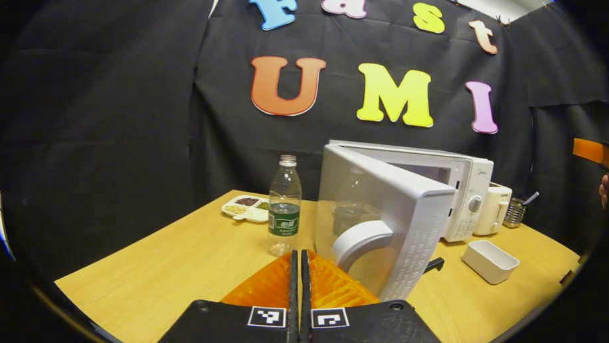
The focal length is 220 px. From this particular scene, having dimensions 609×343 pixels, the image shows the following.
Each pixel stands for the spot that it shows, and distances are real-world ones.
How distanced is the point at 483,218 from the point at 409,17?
110.6 cm

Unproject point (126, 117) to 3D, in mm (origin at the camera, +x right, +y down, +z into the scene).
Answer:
(-641, -205, 541)

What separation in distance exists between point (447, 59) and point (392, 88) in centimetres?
39.8

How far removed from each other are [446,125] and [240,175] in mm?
938

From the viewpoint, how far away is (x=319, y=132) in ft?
2.775

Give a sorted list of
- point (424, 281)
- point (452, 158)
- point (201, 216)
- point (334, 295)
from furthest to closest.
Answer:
point (201, 216) → point (452, 158) → point (424, 281) → point (334, 295)

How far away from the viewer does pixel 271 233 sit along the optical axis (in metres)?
0.400

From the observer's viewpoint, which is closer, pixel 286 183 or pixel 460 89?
pixel 286 183

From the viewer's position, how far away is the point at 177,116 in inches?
28.84

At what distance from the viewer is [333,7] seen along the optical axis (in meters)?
0.761

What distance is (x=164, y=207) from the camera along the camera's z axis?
734 mm

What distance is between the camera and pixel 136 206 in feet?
2.050

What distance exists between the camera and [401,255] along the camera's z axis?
0.441 ft

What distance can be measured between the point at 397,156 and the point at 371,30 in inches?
32.60

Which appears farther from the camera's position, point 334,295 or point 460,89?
point 460,89

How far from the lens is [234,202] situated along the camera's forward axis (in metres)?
0.633

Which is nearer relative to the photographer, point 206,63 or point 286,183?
point 286,183

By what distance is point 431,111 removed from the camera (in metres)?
0.790

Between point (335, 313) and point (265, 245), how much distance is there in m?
0.399

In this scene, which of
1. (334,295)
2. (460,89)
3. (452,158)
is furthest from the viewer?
(460,89)

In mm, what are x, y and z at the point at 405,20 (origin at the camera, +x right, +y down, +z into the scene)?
(520, -866, 735)

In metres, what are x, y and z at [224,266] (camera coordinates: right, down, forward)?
(-0.146, 0.200, 0.339)

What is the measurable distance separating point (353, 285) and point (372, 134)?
0.820 meters
